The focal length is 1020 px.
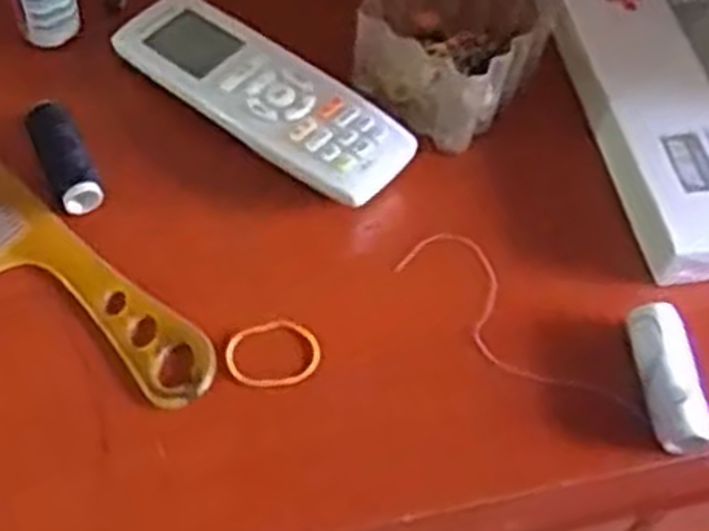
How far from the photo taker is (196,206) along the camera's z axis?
46.3cm

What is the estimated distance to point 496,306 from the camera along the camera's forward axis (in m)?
0.448

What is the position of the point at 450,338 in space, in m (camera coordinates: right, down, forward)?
(0.039, 0.030, 0.439)

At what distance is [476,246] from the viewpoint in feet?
1.520

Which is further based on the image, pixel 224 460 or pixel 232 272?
pixel 232 272

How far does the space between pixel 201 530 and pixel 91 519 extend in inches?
1.61

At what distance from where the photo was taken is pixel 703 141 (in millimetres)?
474

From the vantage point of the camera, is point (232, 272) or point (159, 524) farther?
point (232, 272)

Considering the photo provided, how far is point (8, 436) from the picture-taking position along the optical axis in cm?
39.0

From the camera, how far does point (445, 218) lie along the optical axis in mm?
471

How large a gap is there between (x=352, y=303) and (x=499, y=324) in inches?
2.41

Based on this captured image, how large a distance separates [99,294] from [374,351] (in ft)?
0.390

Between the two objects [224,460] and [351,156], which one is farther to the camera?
[351,156]

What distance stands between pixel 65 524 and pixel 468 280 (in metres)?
0.196

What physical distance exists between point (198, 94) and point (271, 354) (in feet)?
0.430

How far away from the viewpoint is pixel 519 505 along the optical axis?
1.335 ft

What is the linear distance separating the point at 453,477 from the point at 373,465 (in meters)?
0.031

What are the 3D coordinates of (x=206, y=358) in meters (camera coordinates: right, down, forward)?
(-0.061, 0.038, 0.420)

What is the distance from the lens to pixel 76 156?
0.450 metres

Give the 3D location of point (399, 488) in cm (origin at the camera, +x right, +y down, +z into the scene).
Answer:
(1.6, 8.4, 40.1)

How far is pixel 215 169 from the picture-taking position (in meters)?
0.474
